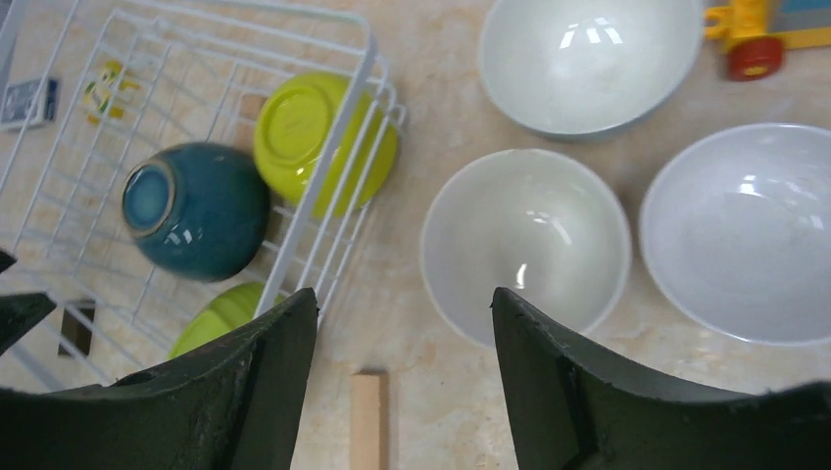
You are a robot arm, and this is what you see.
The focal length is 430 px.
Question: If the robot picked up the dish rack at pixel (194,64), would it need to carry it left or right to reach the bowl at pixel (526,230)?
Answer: right

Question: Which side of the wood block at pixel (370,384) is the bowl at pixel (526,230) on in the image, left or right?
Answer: right

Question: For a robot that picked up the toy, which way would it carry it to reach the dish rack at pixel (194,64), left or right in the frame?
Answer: left

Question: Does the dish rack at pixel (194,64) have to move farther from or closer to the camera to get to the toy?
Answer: closer

